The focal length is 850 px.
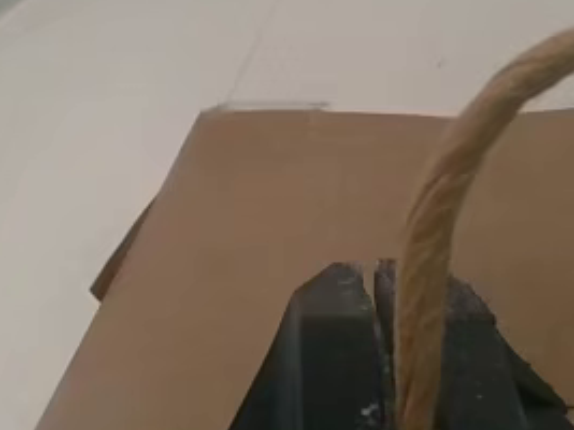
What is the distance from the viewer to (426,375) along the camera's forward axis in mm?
67

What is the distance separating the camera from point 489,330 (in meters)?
0.072

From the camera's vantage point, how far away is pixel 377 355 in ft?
0.230

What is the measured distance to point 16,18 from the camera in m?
0.609

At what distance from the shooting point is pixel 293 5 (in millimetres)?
422
